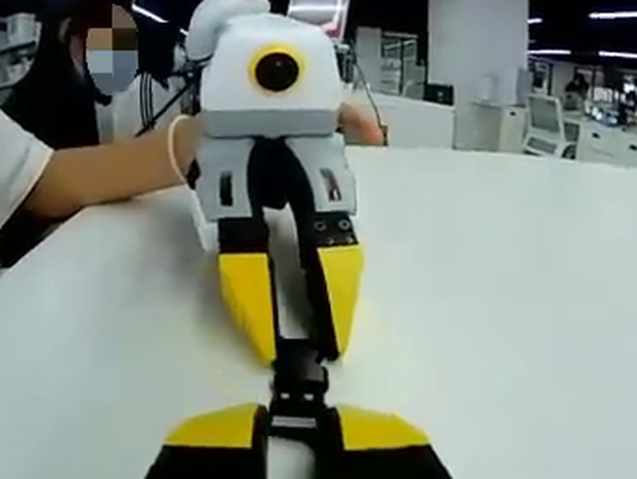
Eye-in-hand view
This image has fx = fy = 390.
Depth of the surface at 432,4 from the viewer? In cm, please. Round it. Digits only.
470

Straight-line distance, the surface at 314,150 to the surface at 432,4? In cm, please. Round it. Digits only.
575

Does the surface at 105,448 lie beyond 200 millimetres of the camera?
no

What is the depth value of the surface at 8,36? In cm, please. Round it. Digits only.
408

